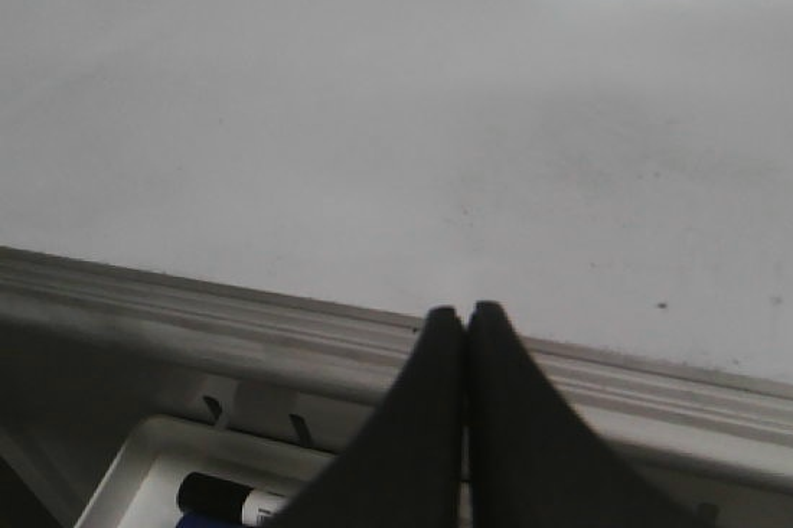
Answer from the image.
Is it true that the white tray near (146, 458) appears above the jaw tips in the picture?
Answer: no
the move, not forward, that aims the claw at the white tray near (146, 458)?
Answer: left: 5.4 in and down: 6.0 in
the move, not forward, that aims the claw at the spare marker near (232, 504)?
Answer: left: 3.7 in and down: 6.2 in
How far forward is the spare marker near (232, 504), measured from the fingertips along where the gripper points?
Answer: 4.9 in
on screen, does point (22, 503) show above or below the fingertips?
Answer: below
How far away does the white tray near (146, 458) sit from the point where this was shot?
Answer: 12.0 in
